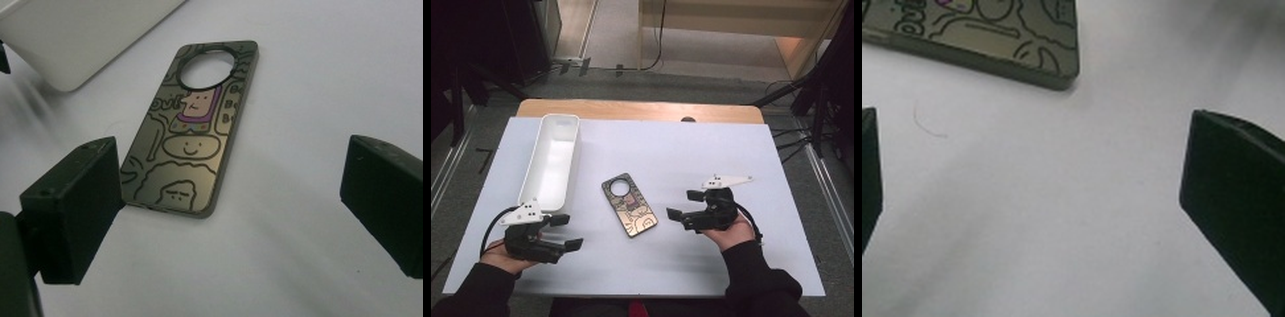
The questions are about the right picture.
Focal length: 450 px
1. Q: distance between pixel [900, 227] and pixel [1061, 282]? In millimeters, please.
65 mm
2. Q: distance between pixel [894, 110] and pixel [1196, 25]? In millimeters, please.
222 mm
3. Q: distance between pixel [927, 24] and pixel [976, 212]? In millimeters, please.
99 mm
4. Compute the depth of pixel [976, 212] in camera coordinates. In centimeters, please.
17.7 cm
